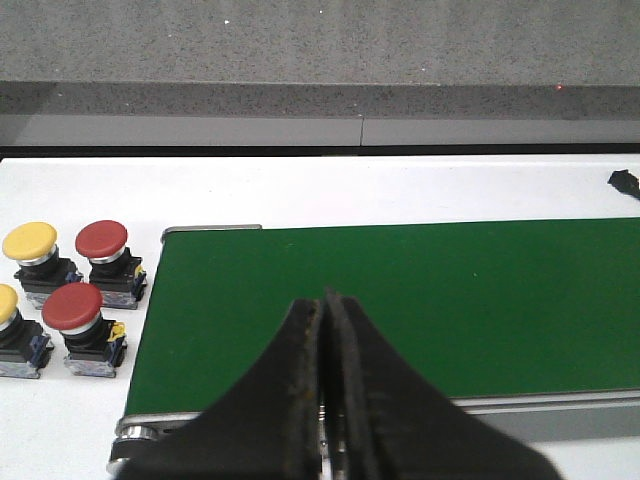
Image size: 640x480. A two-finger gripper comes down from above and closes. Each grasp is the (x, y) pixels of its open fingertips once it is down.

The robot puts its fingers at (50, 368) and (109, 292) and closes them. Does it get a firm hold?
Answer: Yes

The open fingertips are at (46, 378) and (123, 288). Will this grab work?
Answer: Yes

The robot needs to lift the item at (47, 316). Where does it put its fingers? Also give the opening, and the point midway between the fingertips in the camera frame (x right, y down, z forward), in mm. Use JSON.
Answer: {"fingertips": [[40, 352], [125, 308]], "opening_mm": 60, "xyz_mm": [-168, 80, 352]}

